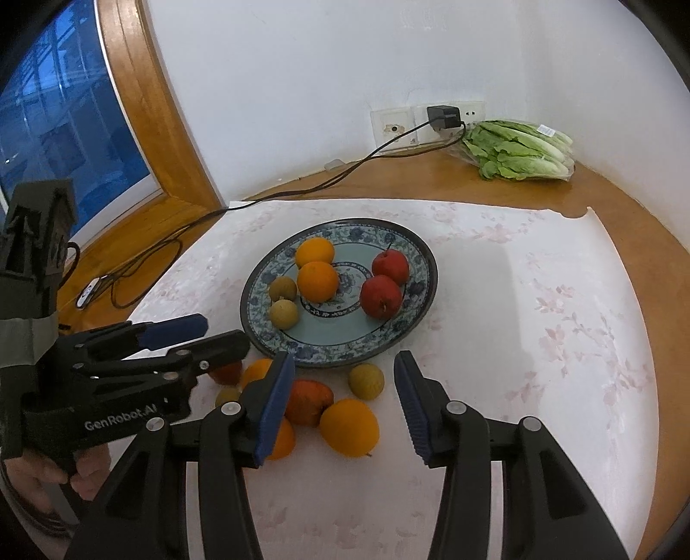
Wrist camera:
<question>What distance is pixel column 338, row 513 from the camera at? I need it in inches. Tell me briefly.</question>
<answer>Approximately 4.6 inches.</answer>
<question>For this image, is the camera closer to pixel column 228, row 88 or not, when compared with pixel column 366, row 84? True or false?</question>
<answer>True.</answer>
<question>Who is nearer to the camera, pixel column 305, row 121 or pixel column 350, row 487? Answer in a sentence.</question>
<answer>That would be pixel column 350, row 487.</answer>
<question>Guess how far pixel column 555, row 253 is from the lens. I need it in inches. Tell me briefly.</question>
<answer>8.1 inches from the camera.</answer>
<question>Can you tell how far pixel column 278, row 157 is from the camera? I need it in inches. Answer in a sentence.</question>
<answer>Pixel column 278, row 157 sits about 17.8 inches away.</answer>
